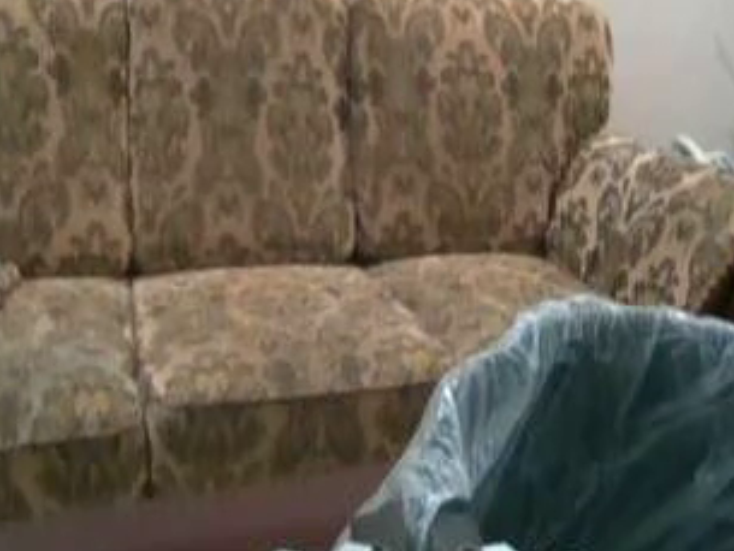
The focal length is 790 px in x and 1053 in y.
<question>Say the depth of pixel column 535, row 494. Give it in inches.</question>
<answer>approx. 12.1 in</answer>
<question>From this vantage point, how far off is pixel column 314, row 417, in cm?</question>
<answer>approx. 135.7 cm</answer>
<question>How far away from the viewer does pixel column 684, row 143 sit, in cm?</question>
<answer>approx. 247.5 cm</answer>
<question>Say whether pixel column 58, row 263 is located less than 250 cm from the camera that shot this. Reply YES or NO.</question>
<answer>YES</answer>
